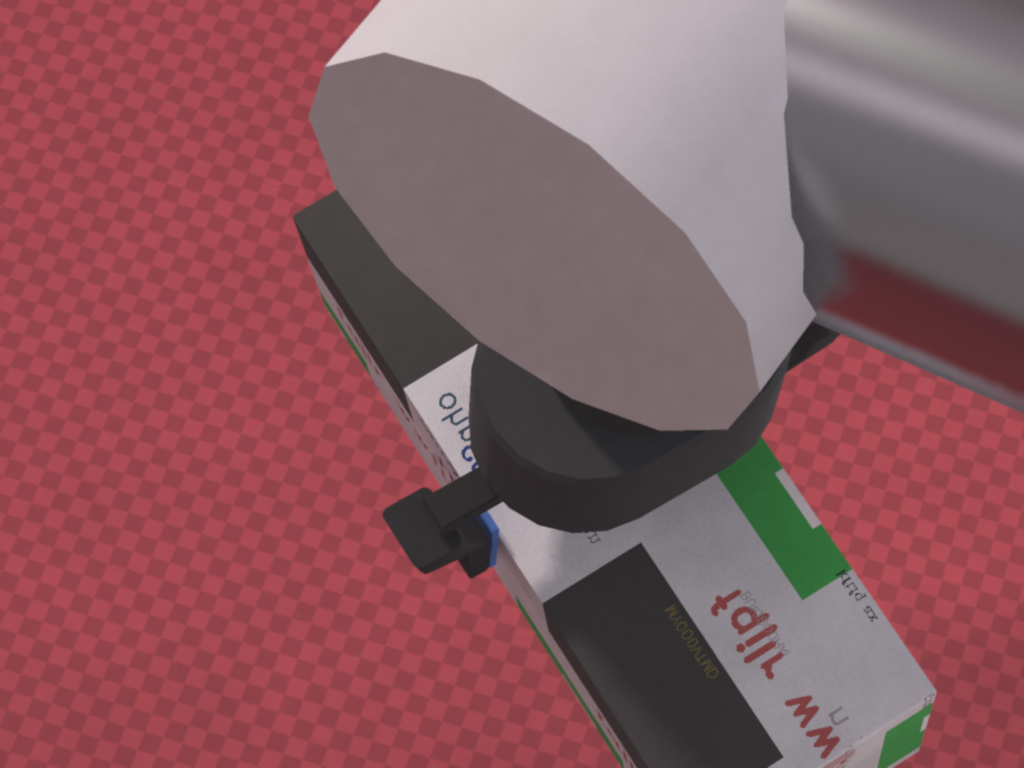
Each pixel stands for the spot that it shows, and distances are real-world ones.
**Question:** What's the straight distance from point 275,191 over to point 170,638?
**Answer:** ~0.31 metres

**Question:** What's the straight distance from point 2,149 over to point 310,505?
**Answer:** ~0.32 metres

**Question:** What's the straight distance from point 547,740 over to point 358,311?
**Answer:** ~1.00 metres

